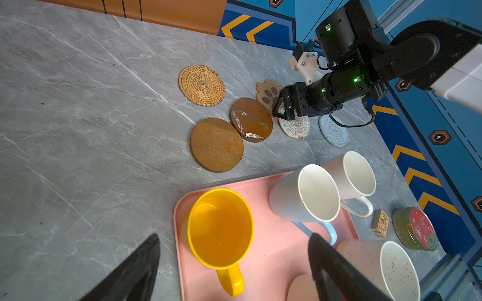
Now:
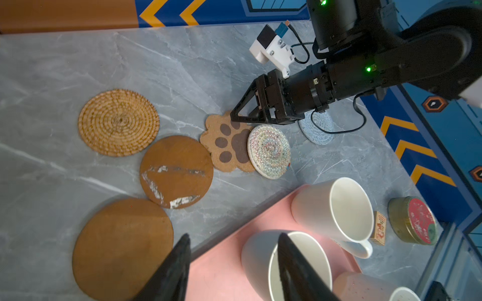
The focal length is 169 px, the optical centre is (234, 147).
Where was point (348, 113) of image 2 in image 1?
[362, 132]
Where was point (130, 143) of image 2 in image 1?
[207, 99]
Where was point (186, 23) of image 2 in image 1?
[247, 40]
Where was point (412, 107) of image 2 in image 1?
[419, 137]
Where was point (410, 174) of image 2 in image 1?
[417, 199]
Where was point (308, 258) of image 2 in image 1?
[323, 193]
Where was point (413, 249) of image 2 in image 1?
[413, 256]
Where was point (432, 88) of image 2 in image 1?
[412, 80]
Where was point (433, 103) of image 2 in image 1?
[438, 137]
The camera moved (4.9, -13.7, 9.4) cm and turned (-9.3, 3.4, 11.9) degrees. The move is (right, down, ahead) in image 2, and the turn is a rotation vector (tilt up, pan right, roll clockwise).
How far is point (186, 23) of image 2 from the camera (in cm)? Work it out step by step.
Match in image 1: (247, 40)
Lens distortion: small, but non-square pixels can throw off triangulation
Depth by eye ≈ 40.2 cm
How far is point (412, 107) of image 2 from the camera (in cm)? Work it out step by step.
Match in image 1: (419, 137)
Lens distortion: small
With the camera's turn undone = (419, 137) rotated by (9.3, -3.4, -11.9) degrees = (397, 74)
Shift in y = 74 − 107 = -33 px
Pixels from centre = 74 − 147 = -73 px
Depth = (focal length × move down − pixels from centre × move ahead) ÷ shift = (169 × (-13.7) − (-73) × 9.4) ÷ (-33) = (-2315.3 − (-686.2)) ÷ (-33) = -1629.1 ÷ (-33) = 49.4 cm
